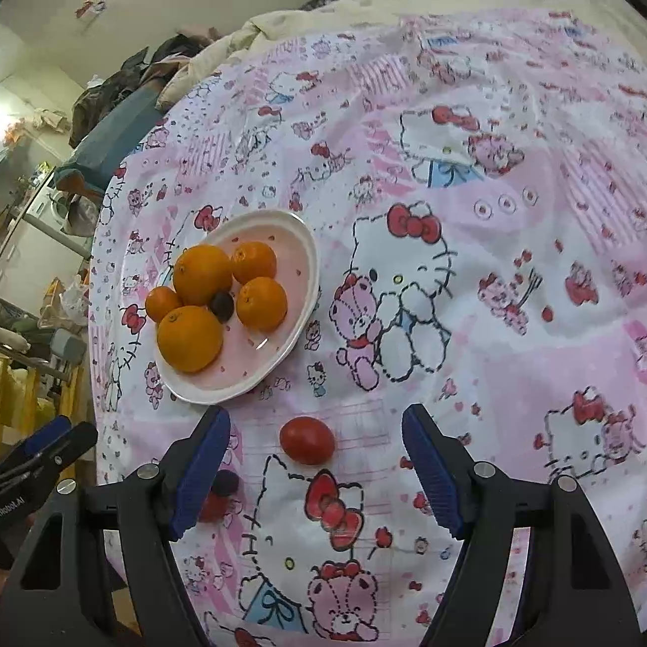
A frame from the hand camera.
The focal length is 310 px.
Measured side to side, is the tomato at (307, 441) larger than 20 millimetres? Yes
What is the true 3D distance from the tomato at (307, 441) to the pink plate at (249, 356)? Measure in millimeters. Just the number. 103
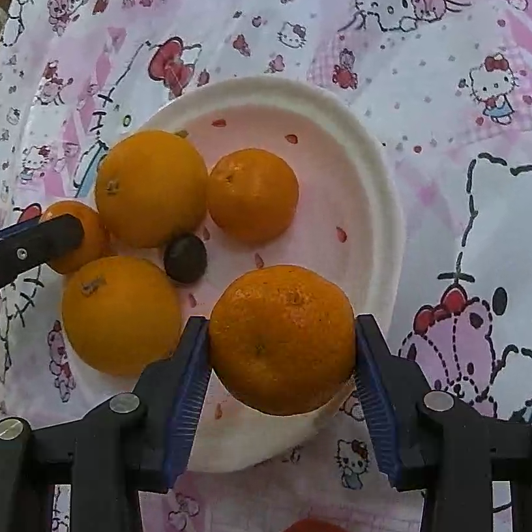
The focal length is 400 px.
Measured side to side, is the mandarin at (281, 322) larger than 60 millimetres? No
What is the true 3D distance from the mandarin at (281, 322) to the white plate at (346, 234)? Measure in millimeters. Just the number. 83
